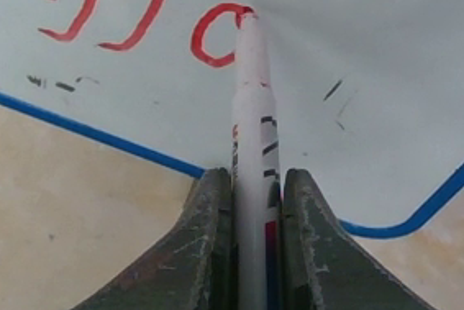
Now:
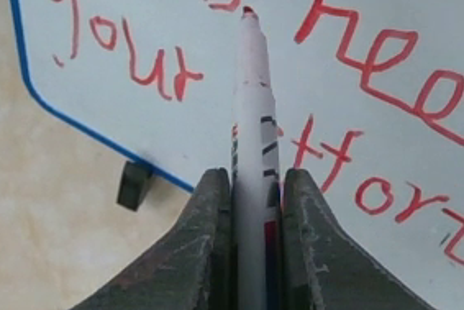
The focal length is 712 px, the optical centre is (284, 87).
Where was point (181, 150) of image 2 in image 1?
out of view
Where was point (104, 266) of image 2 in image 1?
out of view
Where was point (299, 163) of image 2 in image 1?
out of view
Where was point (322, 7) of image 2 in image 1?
out of view
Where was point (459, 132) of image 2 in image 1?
out of view
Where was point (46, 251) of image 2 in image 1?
out of view
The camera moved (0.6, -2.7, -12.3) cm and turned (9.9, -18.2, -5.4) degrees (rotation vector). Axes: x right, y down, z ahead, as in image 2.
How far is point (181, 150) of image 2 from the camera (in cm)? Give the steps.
In image 1: out of view, so can't triangulate
Estimated depth ≈ 37.1 cm
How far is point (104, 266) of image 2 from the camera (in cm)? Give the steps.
In image 1: out of view, so can't triangulate
Estimated depth ≈ 42.1 cm
